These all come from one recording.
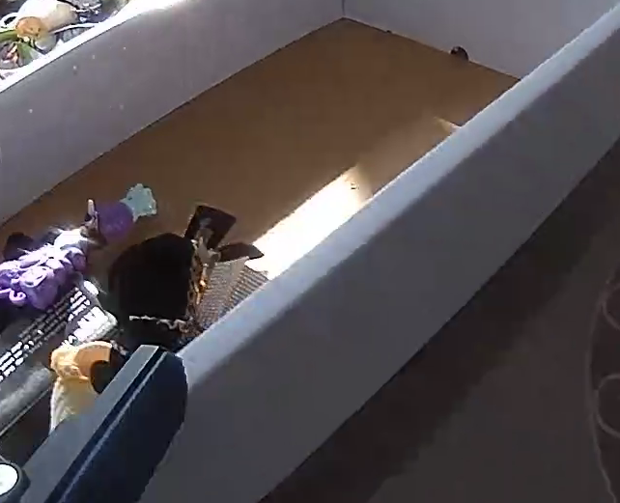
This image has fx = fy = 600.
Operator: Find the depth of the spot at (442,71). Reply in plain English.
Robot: I'd say 45.2 cm.
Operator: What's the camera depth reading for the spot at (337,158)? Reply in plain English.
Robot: The depth is 40.3 cm.
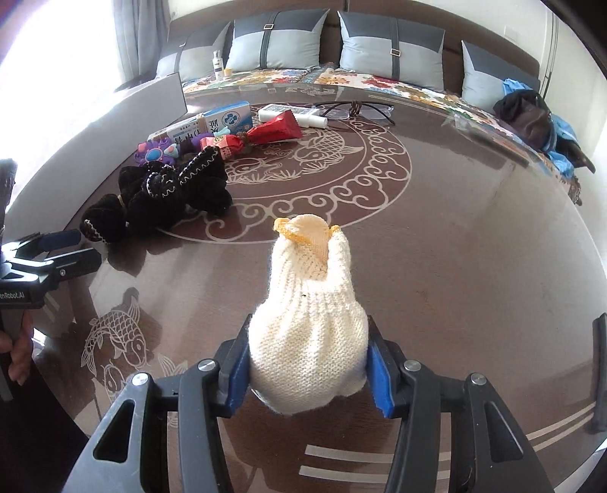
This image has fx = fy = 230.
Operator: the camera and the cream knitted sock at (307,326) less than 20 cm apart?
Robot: Yes
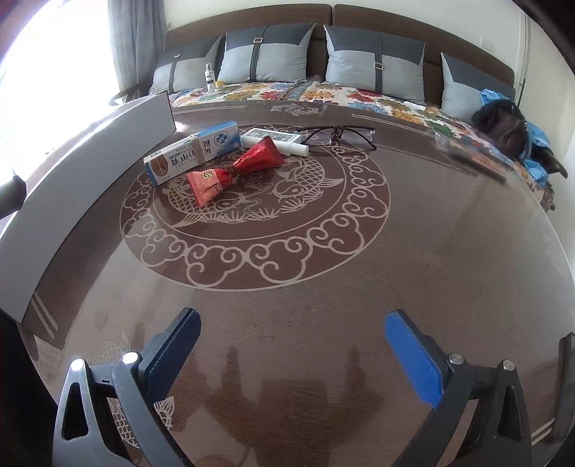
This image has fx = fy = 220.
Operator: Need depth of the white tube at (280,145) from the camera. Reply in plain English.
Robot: Somewhere near 28.3 cm.
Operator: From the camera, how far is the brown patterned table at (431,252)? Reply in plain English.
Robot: Its depth is about 18.7 cm.
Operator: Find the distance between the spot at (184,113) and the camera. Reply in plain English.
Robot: The camera is 48.1 cm from the spot at (184,113).
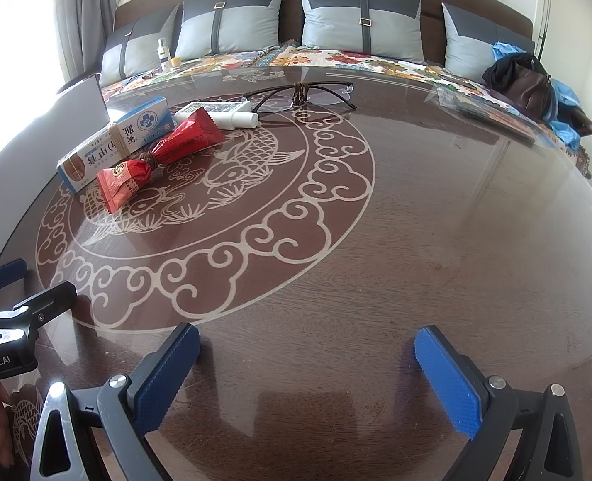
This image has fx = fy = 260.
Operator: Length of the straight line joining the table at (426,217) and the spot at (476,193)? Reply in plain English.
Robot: ~7.2 cm
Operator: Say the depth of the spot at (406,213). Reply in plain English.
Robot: 16.0 cm from the camera.
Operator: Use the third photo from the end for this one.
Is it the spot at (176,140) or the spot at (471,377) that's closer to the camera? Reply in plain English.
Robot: The spot at (471,377) is closer.
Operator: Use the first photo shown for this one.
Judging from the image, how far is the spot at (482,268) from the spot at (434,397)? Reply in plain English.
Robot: ~7.3 cm
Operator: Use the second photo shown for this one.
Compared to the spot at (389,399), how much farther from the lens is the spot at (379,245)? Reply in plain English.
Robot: My estimate is 10.5 cm.
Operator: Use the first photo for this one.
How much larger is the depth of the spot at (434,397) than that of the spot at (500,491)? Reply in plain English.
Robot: That's about 4.0 cm.
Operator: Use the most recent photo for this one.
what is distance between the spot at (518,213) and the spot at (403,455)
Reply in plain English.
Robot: 21.3 cm
